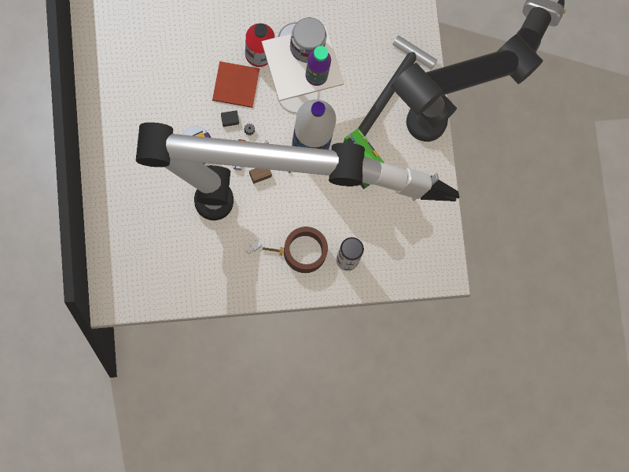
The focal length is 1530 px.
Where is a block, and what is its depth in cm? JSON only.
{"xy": [259, 175], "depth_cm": 353.3}
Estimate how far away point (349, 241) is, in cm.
340.3
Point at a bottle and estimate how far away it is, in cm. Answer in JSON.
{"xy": [256, 45], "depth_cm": 349.2}
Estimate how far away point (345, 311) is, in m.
4.392
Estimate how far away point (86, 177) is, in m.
3.535
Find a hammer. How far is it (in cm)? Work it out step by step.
Pixel: (387, 92)
Edge pixels: (363, 134), (417, 47)
Size in the image = √((417 - 363)² + (134 - 47)²) = 102 px
Actual size ≈ 25.0 cm
Depth = focal length · actual size / size in the image = 1530 · 25.0 / 102 = 375.0 cm
